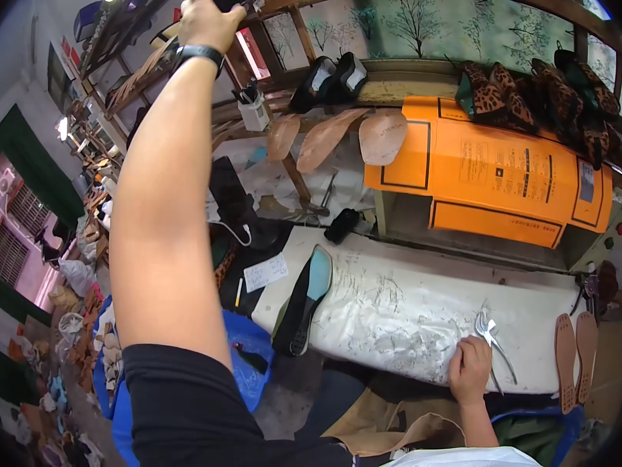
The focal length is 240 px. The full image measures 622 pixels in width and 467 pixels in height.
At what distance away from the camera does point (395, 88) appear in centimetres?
43.1

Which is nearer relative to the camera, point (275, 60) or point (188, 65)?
point (188, 65)

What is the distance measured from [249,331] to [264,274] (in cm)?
92.8

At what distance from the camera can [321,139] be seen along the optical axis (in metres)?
0.378

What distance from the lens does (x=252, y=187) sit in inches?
33.36

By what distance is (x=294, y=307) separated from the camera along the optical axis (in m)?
0.489

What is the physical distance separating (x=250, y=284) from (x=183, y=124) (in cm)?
52.4

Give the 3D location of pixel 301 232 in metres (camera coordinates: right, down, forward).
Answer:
(-0.027, -0.003, 0.688)

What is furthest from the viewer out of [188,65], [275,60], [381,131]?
[275,60]

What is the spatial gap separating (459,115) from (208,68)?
1.296 ft

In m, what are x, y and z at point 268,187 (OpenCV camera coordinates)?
(-0.149, -0.161, 0.825)

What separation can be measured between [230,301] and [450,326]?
556mm

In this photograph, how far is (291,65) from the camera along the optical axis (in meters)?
0.608

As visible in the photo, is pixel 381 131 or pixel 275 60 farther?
pixel 275 60

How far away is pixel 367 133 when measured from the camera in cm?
33.4

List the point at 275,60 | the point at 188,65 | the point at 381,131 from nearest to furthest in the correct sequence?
the point at 188,65 → the point at 381,131 → the point at 275,60

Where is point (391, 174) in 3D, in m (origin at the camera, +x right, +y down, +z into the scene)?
(0.134, -0.098, 0.376)

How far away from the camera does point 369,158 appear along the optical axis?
322 mm

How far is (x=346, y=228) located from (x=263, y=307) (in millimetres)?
292

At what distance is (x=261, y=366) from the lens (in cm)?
116.5

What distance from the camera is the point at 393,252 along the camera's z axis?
56.4 centimetres

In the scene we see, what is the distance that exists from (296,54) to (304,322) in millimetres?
728

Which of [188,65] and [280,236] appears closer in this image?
[188,65]
